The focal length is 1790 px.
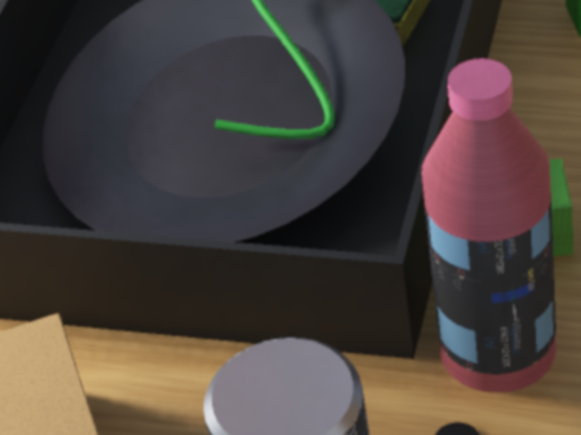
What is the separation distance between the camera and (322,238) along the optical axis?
1048 millimetres

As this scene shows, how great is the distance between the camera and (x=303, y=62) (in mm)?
1098

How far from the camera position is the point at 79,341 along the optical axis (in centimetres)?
101.7

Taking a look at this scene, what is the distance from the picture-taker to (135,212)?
1071 millimetres

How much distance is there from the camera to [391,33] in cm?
109.9

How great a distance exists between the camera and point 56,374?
0.912 metres

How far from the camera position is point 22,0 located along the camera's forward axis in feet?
3.795
